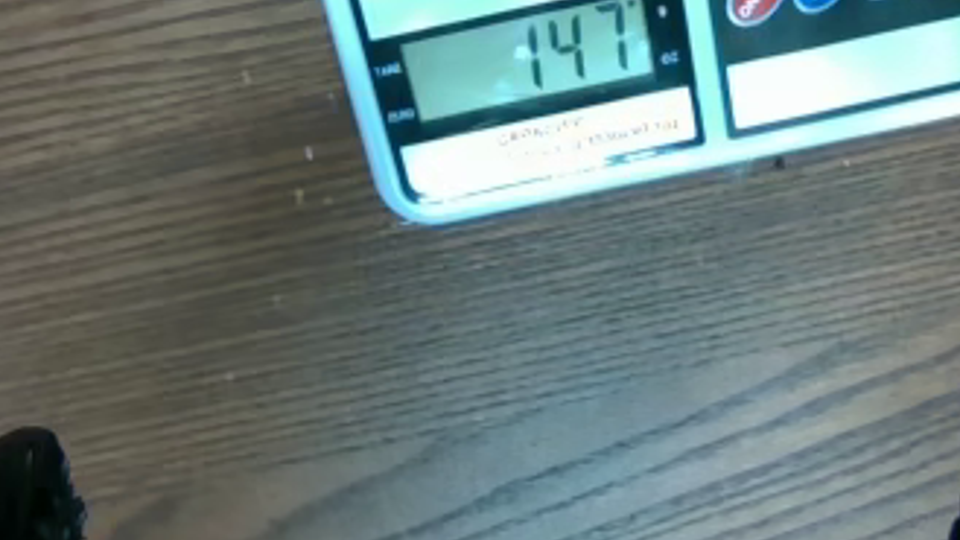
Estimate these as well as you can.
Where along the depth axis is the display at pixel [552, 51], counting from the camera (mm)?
The camera sees the display at pixel [552, 51] at a depth of 205mm.
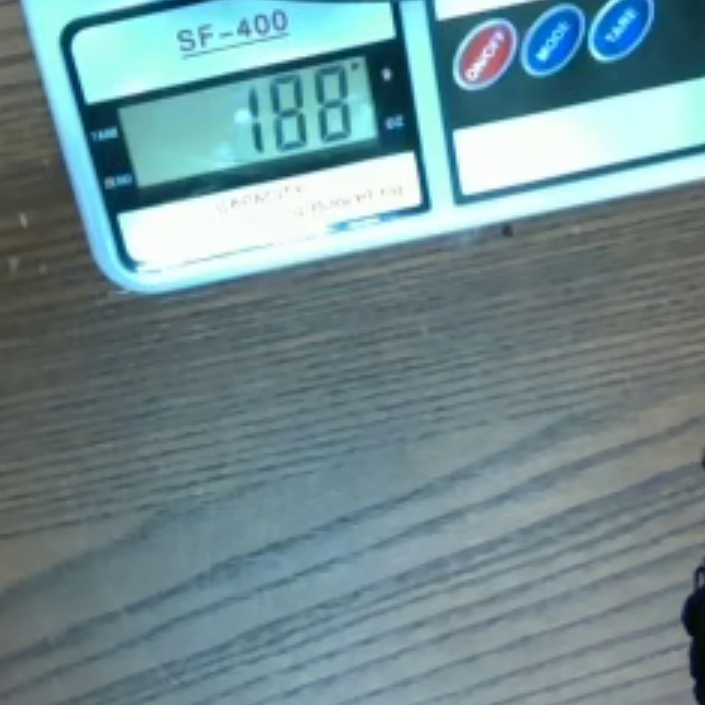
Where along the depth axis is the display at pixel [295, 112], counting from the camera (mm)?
The camera sees the display at pixel [295, 112] at a depth of 205mm.
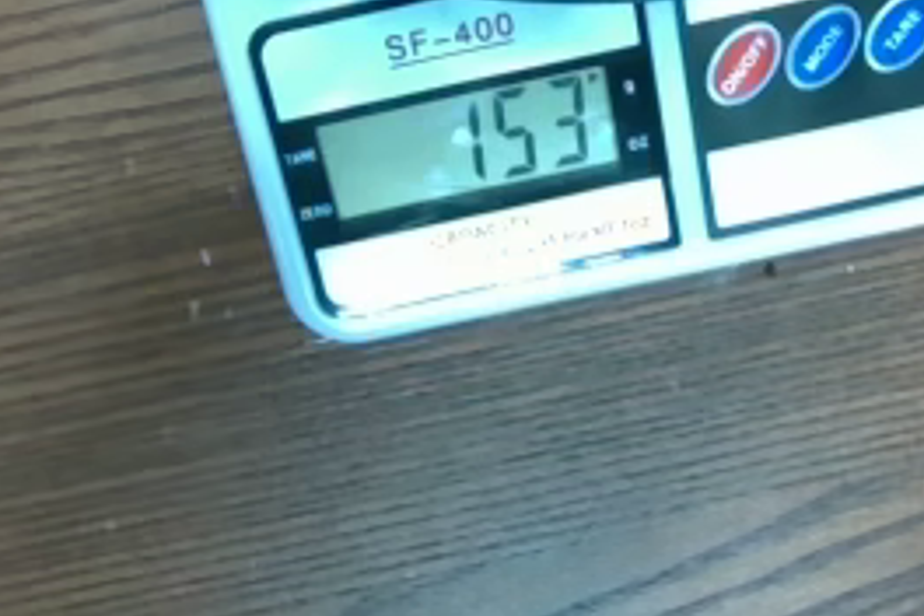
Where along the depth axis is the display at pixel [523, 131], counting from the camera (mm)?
The camera sees the display at pixel [523, 131] at a depth of 205mm.
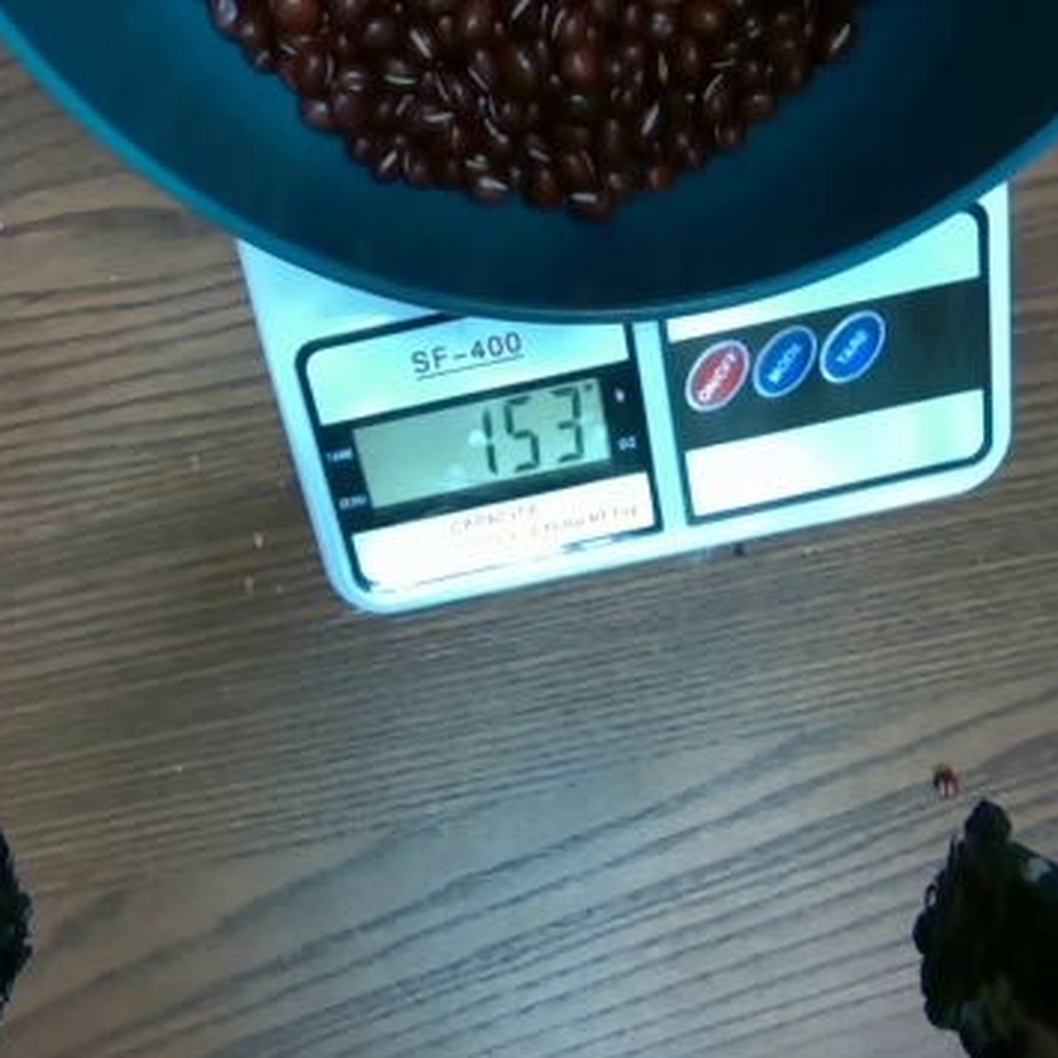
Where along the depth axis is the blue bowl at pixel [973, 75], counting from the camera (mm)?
The camera sees the blue bowl at pixel [973, 75] at a depth of 136mm.
